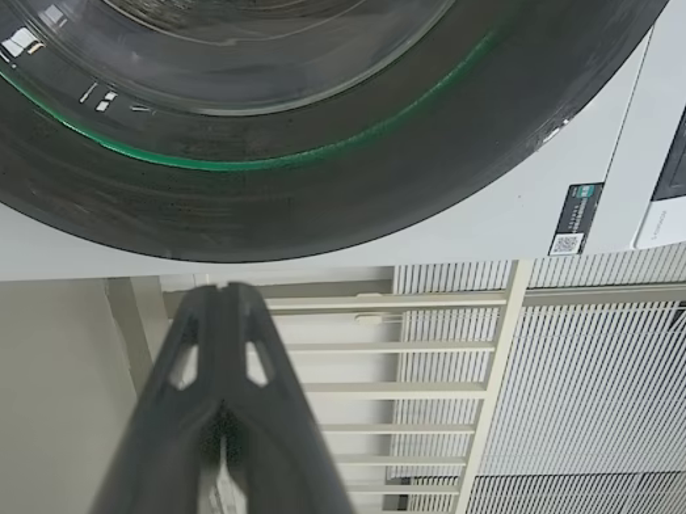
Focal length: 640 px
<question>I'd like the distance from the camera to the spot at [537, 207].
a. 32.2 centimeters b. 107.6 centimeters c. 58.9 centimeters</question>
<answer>c.</answer>
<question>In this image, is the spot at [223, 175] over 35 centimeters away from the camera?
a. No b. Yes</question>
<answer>b.</answer>
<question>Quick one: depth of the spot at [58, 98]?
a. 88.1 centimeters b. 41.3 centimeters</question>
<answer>b.</answer>
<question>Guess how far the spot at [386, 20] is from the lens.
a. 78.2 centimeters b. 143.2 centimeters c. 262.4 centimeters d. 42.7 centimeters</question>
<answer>d.</answer>
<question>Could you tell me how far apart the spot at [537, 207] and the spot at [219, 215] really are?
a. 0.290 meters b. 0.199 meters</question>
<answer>a.</answer>
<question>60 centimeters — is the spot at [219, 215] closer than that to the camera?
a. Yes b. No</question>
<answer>a.</answer>
